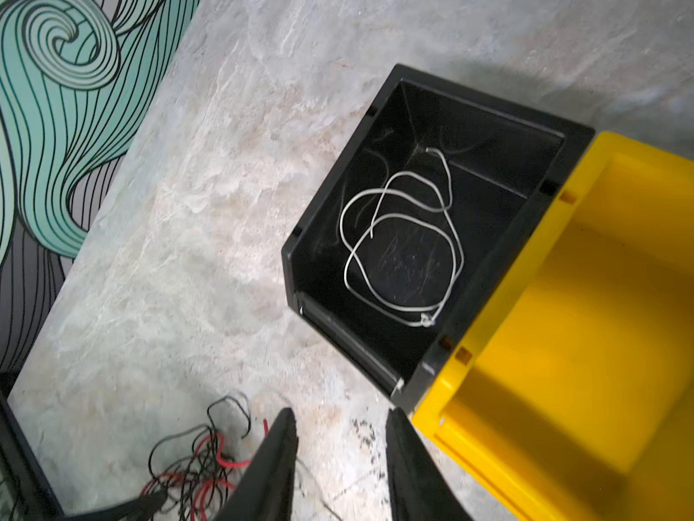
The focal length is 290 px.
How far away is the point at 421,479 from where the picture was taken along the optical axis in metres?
0.066

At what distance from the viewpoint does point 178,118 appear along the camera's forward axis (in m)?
0.395

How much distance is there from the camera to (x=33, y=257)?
1.403ft

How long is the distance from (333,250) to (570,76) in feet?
0.724

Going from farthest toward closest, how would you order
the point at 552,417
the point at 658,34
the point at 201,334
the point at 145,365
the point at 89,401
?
1. the point at 89,401
2. the point at 145,365
3. the point at 201,334
4. the point at 658,34
5. the point at 552,417

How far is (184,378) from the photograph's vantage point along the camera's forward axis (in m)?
0.308

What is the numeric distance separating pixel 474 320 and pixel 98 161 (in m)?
0.576

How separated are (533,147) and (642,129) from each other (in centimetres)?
10.7

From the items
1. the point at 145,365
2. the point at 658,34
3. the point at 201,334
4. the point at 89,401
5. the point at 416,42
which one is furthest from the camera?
the point at 89,401

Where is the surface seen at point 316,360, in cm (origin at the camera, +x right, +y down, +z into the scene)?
(-2.6, 8.2, 25.8)

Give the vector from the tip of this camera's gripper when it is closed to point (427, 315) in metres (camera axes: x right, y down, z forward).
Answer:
(0.066, -0.010, 0.134)

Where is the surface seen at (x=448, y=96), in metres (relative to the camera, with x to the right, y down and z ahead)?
(0.061, -0.092, 0.175)

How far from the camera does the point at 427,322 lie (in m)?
0.227

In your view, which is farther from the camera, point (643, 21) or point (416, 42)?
point (416, 42)

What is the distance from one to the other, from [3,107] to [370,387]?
53.6 cm

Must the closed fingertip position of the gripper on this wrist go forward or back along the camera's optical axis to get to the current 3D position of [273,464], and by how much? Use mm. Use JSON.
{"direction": "back", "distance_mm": 25}

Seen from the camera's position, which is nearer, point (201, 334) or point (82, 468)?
point (201, 334)

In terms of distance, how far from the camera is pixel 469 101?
0.556 feet

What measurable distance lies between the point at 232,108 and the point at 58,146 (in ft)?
0.906

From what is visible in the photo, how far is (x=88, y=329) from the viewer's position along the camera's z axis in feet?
1.248

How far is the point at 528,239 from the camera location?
0.147 metres

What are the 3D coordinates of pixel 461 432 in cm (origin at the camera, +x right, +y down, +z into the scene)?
(6.5, 9.1, 16.9)

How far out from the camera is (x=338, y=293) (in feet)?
0.843

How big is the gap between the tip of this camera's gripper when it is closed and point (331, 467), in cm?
17.8

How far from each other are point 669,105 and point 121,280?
0.556m

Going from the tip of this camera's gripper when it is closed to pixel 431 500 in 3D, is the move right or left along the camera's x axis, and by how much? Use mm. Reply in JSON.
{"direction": "right", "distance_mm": 21}

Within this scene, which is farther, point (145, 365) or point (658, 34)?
point (145, 365)
